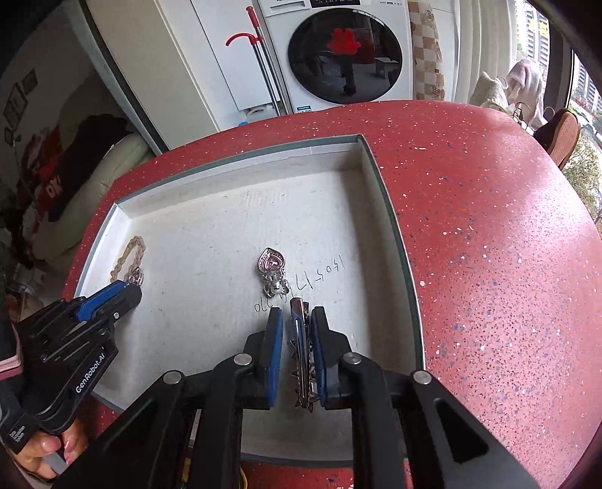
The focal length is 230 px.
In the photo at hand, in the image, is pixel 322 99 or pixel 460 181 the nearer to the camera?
pixel 460 181

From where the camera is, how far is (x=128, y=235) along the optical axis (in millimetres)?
230

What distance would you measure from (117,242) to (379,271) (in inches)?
11.24

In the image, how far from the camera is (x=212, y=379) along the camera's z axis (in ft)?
0.204

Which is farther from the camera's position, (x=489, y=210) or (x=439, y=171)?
(x=439, y=171)

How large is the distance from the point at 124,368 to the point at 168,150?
3.234 feet

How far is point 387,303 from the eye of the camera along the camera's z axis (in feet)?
0.408

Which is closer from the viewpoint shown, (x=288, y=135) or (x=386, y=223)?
(x=386, y=223)

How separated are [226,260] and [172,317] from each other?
62 millimetres

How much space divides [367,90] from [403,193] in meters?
0.990

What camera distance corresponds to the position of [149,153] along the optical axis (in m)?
0.842

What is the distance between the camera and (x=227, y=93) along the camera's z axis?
857 millimetres

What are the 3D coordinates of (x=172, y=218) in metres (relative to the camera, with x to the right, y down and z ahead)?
(-0.127, -0.040, 0.215)

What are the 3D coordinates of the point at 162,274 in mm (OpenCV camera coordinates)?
(-116, 15, 179)

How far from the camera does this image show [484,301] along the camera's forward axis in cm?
11.1

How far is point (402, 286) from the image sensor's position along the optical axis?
0.106m

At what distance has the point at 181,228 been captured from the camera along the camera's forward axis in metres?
0.202
